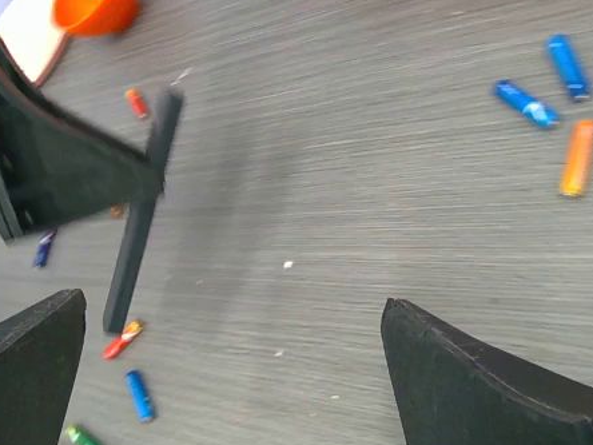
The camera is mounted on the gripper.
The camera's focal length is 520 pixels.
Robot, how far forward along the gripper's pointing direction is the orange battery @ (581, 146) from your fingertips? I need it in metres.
Roughly 0.133 metres.

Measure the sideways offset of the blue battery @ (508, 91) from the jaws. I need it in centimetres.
I'd say 15.8 centimetres to the right.

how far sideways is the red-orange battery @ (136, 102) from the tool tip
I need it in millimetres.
Roughly 102 millimetres to the left for the red-orange battery @ (136, 102).

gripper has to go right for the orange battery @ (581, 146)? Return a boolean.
True

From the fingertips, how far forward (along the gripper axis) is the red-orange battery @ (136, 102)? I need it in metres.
I'd say 0.357 metres.

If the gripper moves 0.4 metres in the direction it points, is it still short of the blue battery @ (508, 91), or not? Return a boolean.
False

